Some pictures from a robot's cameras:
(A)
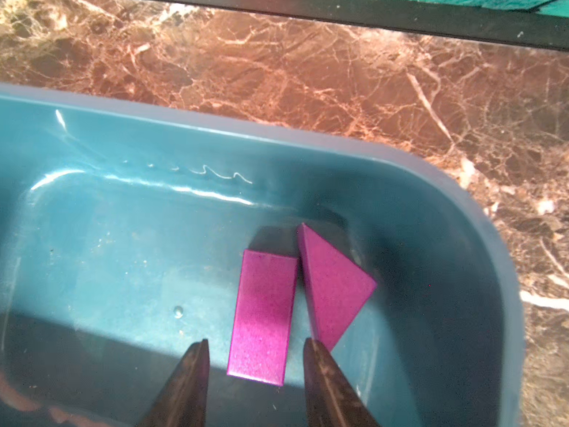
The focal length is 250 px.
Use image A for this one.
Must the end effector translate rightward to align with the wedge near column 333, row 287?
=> Yes
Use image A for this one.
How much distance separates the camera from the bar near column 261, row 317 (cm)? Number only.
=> 11.6
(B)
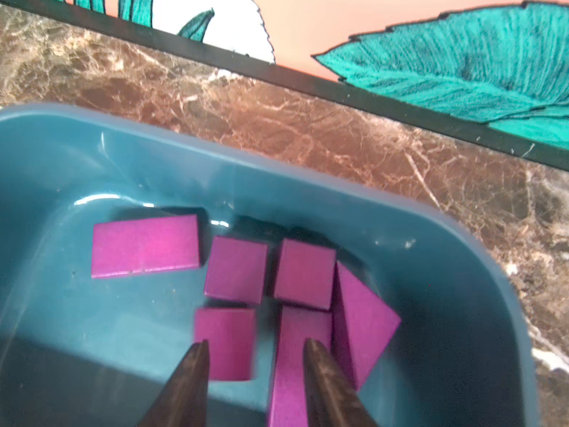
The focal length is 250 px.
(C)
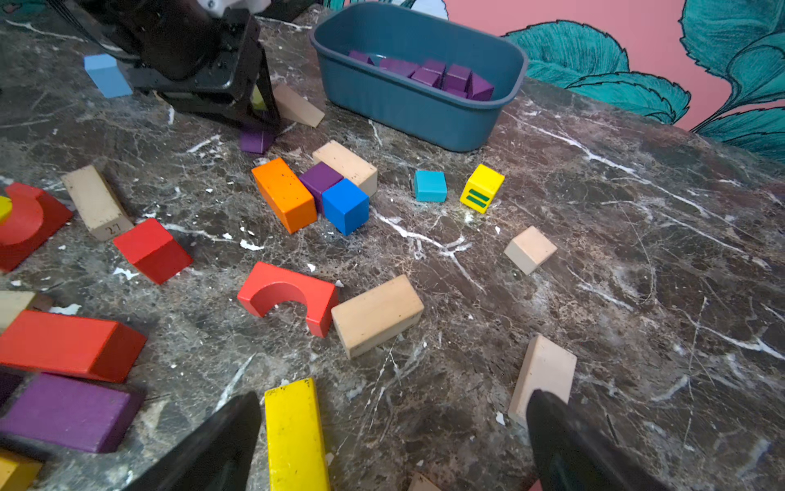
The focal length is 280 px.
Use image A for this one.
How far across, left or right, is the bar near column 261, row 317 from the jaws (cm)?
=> right by 0.4
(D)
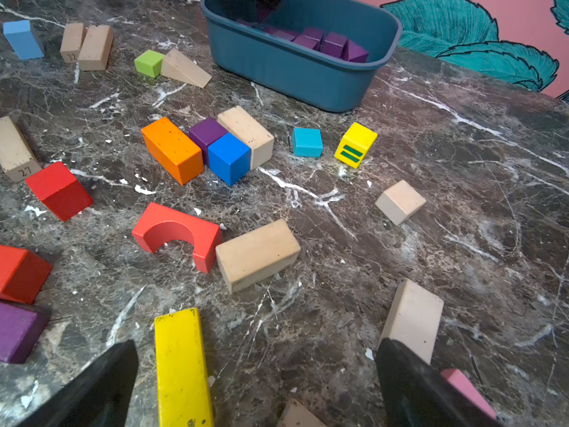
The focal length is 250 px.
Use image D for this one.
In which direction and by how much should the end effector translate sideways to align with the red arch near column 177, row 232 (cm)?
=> left by 6.4
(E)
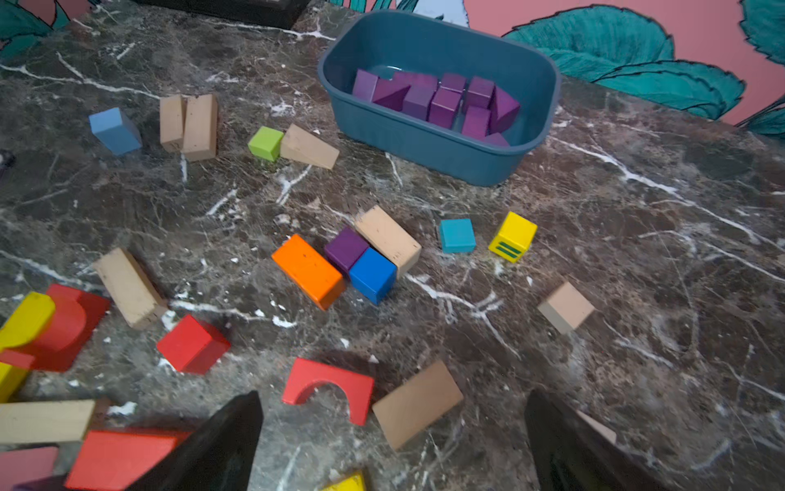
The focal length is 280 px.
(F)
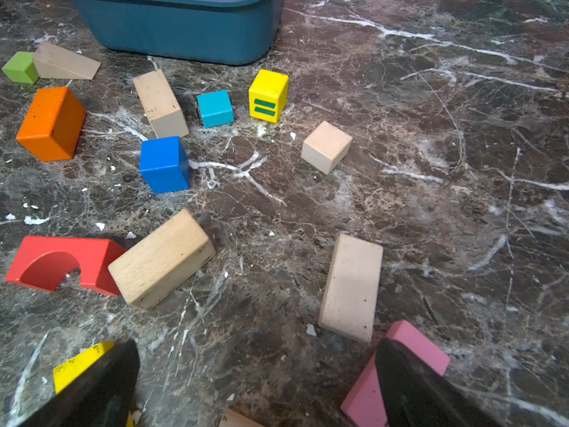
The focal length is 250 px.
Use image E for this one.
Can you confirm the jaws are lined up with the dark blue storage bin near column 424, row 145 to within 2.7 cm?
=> No
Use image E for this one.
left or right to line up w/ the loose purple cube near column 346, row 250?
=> left
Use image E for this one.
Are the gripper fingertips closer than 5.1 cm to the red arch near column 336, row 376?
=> No
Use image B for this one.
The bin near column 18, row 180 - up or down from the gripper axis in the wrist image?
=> up
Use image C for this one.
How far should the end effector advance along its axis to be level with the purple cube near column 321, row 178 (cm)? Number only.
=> 19.0
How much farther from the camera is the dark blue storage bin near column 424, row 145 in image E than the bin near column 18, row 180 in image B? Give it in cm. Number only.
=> 16.0
